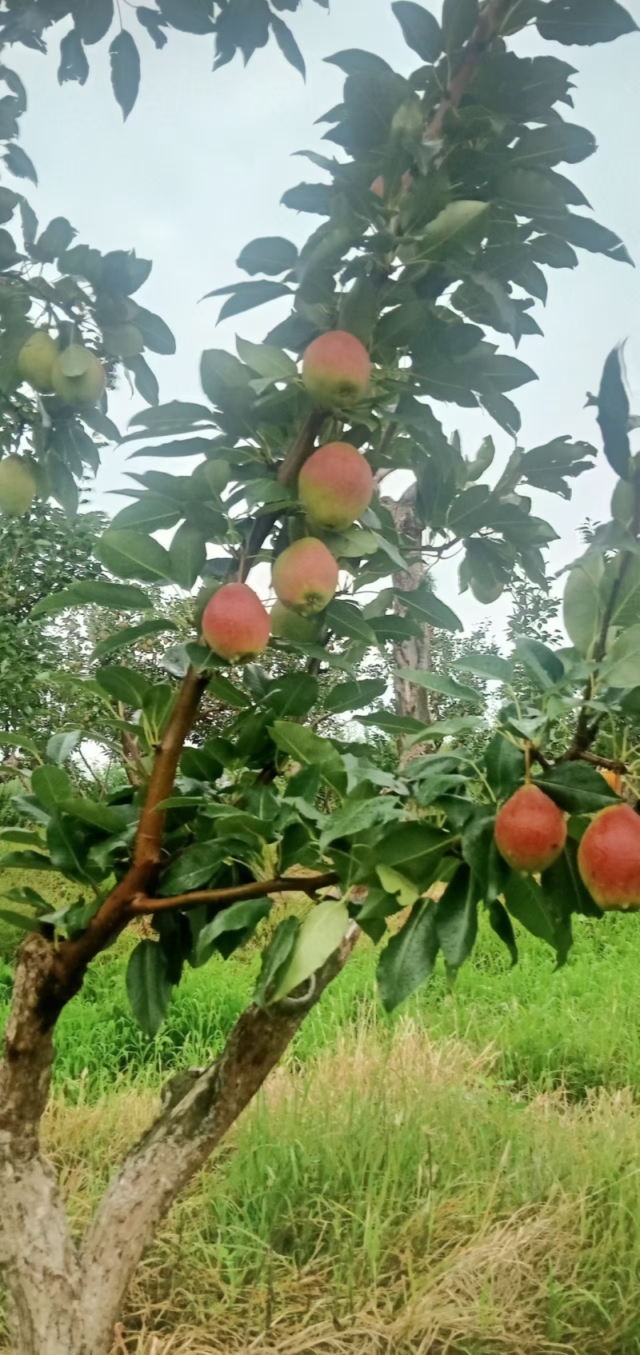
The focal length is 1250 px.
Determine whether the red pear at pixel (335, 485) is narrower than 3 cm.
A) Yes
B) No
B)
Between the fruit cluster at pixel (324, 511) and the green leaf at pixel (614, 415), which object is physically bigger?
A) the green leaf
B) the fruit cluster
B)
Report the depth value at the brown branch at pixel (232, 893).
A) 81.8 cm
B) 118.3 cm
B)
Which of the two, the green leaf at pixel (614, 415) or the red pear at pixel (335, 485), is further from the camera?
A) the green leaf
B) the red pear
B)
At what distance from the camera does the fruit cluster at pixel (324, 511) appear?
A) 75.3 cm
B) 247.2 cm
C) 111.9 cm
D) 166.4 cm
C)
